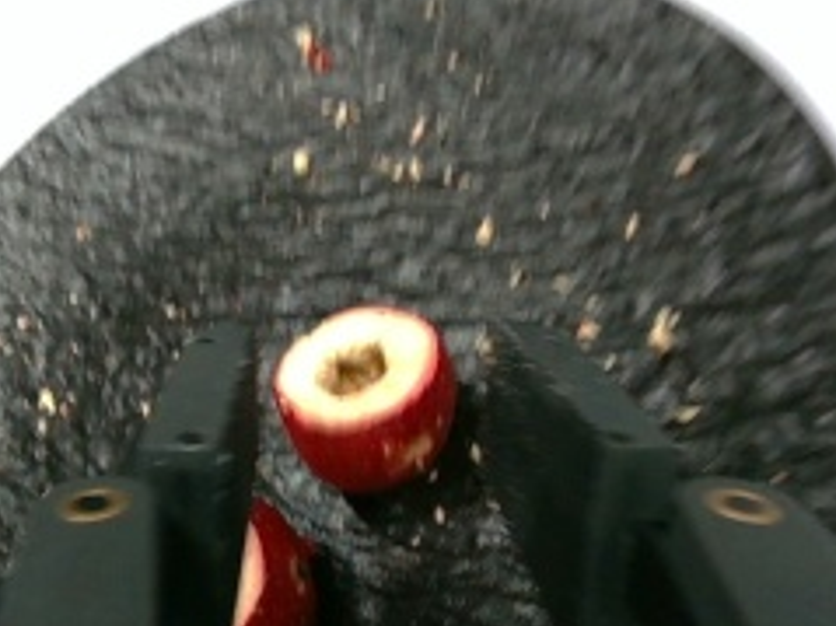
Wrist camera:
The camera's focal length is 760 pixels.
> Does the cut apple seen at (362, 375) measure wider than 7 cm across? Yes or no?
no
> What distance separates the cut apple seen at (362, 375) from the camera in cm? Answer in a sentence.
The camera is separated from the cut apple seen at (362, 375) by 12.1 cm.
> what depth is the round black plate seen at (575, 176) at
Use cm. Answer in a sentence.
The round black plate seen at (575, 176) is at a depth of 13.4 cm.
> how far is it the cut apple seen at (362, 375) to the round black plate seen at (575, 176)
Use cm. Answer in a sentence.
distance from the cut apple seen at (362, 375) to the round black plate seen at (575, 176) is roughly 5.3 cm
